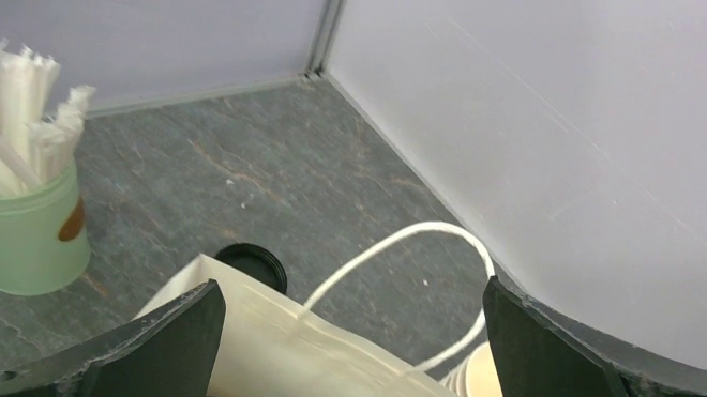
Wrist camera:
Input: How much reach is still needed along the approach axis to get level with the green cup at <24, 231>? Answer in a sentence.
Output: The forward distance from the fingertips along the tool axis to the green cup at <24, 231> is 19.1 centimetres.
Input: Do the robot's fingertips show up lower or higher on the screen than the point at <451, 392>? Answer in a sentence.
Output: The robot's fingertips are higher in the photo.
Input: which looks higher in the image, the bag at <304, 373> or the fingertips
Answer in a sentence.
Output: In the image, the fingertips appear higher than the bag at <304, 373>.
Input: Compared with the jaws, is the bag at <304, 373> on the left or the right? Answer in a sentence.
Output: For alignment with the bag at <304, 373>, the direction of travel is left.
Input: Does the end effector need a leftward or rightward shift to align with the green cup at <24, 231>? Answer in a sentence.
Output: With the gripper as reference, the green cup at <24, 231> sits to the left.
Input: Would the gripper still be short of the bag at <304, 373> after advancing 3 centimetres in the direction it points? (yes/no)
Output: yes
